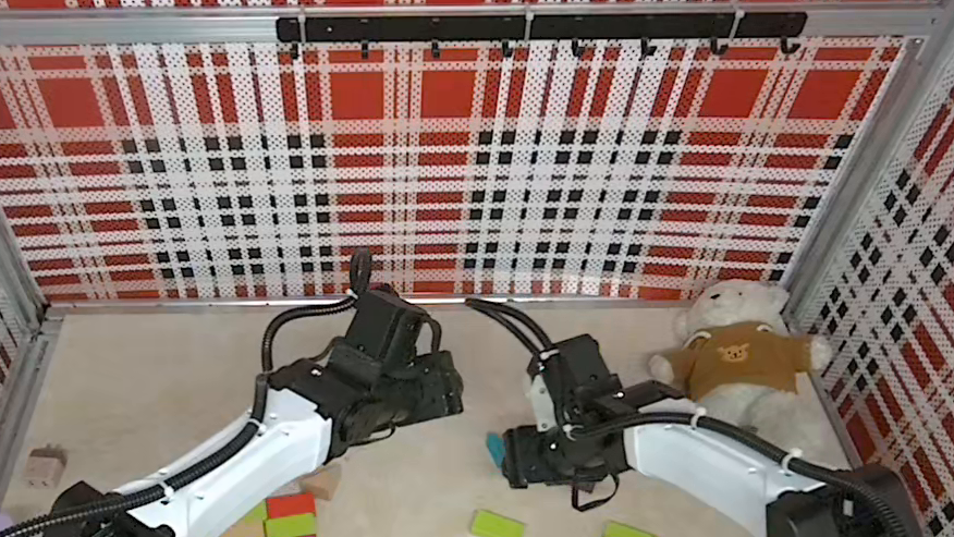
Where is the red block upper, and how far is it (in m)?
(304, 505), 1.008 m
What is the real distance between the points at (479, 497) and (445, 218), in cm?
42.3
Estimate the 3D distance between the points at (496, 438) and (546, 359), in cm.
29.1
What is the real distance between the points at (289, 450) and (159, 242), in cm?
70.2
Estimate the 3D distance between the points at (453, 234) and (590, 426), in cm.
56.4
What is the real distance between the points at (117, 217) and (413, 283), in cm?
46.2
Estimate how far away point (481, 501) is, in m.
1.017
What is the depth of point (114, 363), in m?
1.174
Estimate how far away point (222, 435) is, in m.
0.589
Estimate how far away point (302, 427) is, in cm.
61.2
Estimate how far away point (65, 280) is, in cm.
123.6
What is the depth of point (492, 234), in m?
1.207
